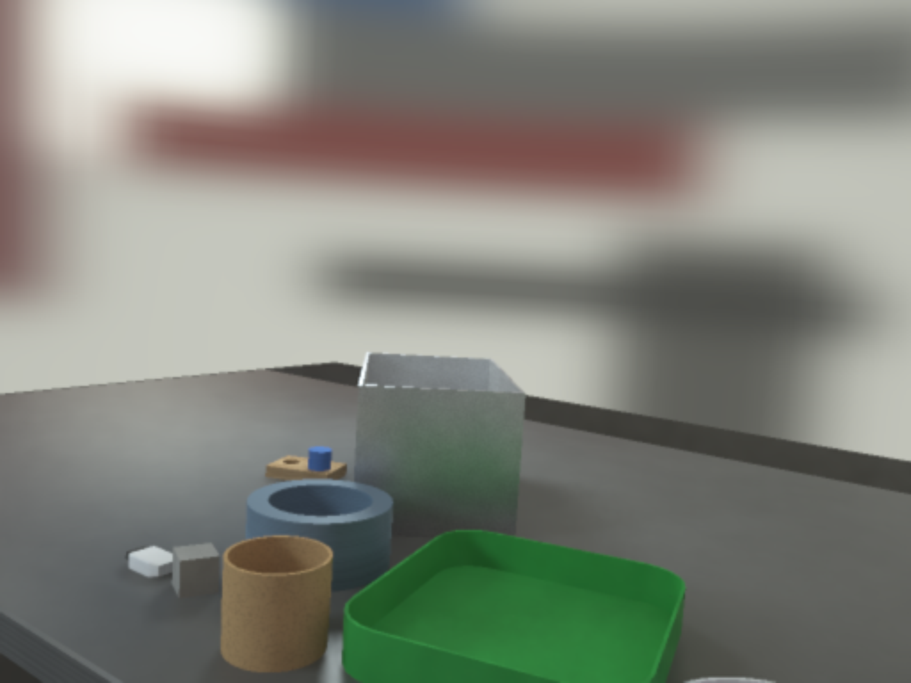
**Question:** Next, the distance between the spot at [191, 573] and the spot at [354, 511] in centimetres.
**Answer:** around 13.8 cm

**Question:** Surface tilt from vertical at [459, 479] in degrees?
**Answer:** around 0 deg

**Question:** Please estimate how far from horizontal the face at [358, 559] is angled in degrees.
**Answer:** around 90 deg

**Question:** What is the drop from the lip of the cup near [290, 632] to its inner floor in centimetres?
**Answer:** around 4.9 cm

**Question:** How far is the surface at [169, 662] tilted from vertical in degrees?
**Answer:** around 90 deg

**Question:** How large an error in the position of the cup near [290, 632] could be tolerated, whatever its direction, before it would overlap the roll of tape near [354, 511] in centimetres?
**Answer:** around 4.5 cm

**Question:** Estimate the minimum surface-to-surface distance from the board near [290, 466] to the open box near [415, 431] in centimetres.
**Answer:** around 1.4 cm

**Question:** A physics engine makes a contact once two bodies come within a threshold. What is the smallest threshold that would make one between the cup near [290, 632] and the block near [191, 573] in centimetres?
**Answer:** around 5.4 cm

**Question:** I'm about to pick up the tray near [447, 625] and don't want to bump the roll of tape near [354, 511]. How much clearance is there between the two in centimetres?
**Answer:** around 3.2 cm

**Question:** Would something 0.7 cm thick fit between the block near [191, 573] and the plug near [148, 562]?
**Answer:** yes

